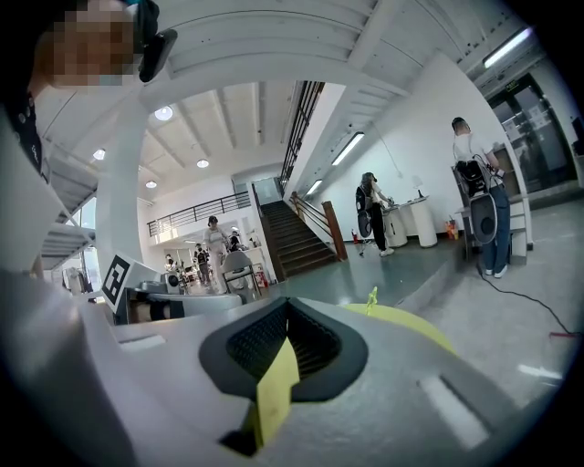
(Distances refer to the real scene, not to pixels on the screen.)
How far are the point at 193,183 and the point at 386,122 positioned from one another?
801.5 centimetres

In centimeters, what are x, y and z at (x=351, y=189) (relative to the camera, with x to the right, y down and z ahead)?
(171.6, -115.7, 359.8)

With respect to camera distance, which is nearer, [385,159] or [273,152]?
[385,159]

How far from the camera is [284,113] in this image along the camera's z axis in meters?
5.030

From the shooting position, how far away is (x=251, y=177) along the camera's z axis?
7.425 metres

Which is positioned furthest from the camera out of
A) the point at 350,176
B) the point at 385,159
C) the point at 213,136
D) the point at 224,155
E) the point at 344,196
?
the point at 224,155

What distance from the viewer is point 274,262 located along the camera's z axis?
255.0cm

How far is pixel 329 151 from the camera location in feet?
10.143

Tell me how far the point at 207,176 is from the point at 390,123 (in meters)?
7.619

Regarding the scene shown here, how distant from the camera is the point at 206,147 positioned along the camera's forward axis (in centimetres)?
567.5

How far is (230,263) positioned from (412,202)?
9.310ft

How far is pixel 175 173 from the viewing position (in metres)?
5.812

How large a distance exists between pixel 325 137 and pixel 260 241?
2293mm

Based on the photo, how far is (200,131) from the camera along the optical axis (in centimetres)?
458.3

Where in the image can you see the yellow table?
(415, 327)

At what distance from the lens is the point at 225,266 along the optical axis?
1789 mm

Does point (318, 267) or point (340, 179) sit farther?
point (340, 179)

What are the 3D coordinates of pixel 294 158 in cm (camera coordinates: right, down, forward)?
(10.5, -226.4, 401.7)
